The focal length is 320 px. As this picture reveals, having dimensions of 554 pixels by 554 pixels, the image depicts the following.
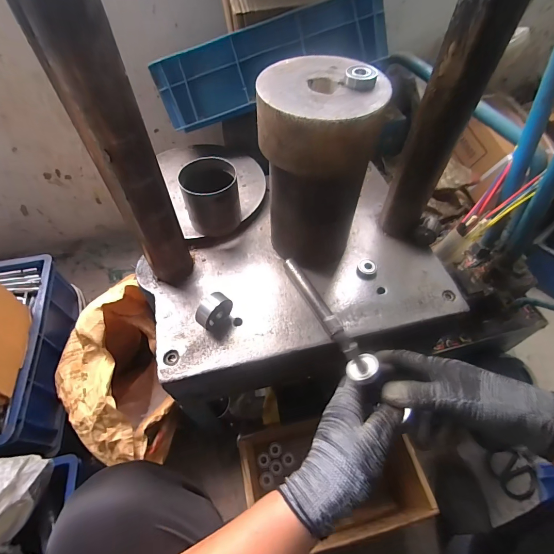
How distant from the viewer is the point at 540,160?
52.9 centimetres

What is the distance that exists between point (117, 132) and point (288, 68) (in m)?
0.208

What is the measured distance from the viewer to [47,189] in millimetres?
950

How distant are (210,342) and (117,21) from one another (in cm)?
72.6

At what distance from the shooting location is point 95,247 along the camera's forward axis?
1.113 m

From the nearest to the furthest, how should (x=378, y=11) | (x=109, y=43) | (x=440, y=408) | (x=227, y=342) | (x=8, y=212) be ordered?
(x=109, y=43) < (x=440, y=408) < (x=227, y=342) < (x=378, y=11) < (x=8, y=212)

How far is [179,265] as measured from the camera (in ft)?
1.603

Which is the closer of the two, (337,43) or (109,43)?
(109,43)

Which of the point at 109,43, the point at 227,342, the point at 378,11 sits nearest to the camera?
the point at 109,43

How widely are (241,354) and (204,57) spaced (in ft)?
1.687

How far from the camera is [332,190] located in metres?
0.426

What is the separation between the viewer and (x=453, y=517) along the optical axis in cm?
66.6

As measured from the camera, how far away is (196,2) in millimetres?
690

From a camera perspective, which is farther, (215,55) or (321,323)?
(215,55)

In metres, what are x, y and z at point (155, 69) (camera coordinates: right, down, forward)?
(-0.217, -0.370, 0.569)

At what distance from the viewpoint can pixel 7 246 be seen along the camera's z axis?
1.040 meters

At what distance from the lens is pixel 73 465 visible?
2.025ft

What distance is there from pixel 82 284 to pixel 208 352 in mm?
788

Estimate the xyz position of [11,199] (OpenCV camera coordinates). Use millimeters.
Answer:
(-794, -232, 954)

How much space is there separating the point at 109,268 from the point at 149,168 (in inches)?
32.33

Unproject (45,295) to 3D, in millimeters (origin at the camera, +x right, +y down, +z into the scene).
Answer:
(-497, 40, 686)

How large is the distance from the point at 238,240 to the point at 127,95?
0.948 ft

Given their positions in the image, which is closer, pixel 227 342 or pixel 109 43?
pixel 109 43
